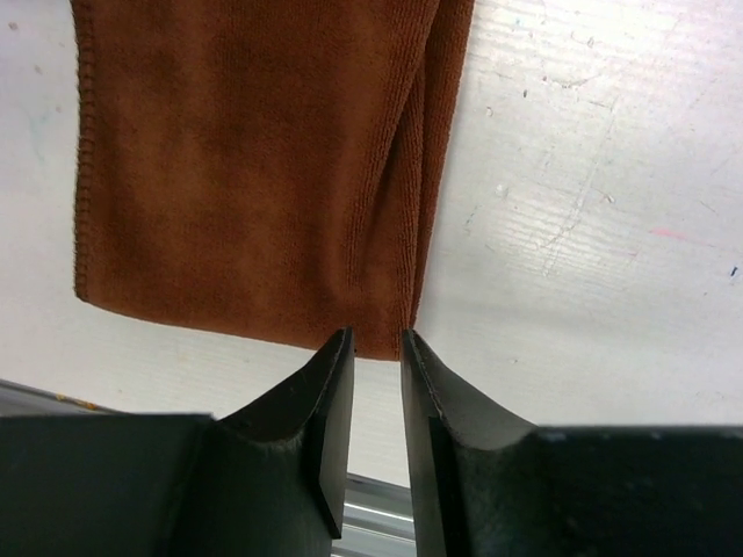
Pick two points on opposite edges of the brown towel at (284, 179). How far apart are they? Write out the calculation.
True size ≈ 15.1 cm
Edge pixels: (78, 179), (439, 179)
Size in the image = 439 - 78 = 361 px
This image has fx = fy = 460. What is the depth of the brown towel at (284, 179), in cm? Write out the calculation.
Depth = focal length * true size / size in the image = 460 * 15.1 / 361 = 19.2 cm
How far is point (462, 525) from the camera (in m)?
0.063
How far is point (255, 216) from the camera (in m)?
0.187
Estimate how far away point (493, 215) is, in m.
0.187
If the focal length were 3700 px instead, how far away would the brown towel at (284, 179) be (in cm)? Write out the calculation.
Depth = focal length * true size / size in the image = 3700 * 15.1 / 361 = 154.8 cm
